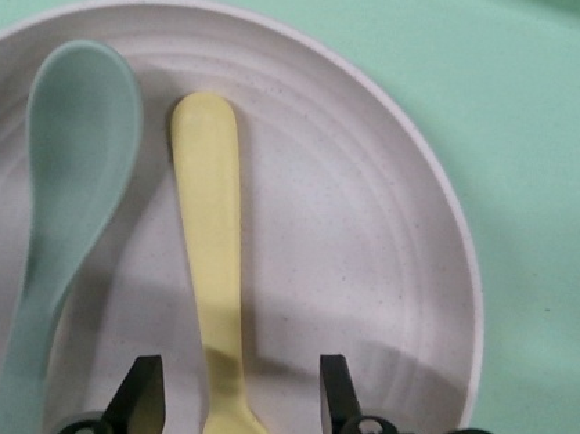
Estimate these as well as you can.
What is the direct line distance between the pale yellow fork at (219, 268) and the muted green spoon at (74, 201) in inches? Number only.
1.9
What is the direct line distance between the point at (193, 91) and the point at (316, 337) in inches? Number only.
3.7
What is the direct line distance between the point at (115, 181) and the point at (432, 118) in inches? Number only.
4.1
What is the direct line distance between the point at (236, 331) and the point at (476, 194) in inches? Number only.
3.6
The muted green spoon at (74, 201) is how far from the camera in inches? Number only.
6.3
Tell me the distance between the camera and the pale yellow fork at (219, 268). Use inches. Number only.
6.8
